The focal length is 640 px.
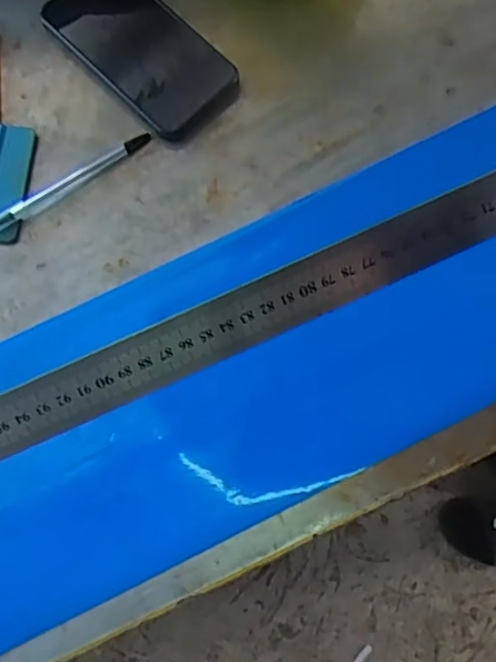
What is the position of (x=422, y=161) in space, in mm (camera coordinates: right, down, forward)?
(135, -131, 503)

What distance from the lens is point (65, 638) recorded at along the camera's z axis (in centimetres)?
41.7

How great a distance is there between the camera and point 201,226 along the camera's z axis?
48.9cm

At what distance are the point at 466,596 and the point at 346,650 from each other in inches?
8.96

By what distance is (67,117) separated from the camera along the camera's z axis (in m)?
0.515

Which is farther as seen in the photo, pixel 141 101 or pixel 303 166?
pixel 141 101

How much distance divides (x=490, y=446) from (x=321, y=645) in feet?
2.586

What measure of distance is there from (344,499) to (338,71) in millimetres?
331

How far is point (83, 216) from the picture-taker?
0.491m

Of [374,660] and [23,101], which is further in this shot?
[374,660]

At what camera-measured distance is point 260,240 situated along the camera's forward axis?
1.606 ft

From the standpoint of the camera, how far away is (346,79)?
1.683 feet

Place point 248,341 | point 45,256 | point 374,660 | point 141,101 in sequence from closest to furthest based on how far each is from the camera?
point 248,341 < point 45,256 < point 374,660 < point 141,101

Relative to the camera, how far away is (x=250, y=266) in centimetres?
48.9

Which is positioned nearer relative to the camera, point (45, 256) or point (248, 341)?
point (248, 341)

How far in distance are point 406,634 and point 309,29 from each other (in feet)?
3.200

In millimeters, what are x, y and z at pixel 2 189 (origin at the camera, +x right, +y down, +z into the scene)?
(-190, -109, 496)

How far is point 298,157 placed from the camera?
498 mm

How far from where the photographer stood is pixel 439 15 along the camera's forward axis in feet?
1.713

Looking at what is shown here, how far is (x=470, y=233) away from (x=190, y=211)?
25.1cm

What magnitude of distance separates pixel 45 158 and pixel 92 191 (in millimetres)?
51

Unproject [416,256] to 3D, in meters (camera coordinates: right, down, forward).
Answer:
(0.077, -0.034, 0.293)

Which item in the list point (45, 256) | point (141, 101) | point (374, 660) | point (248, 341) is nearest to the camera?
point (248, 341)
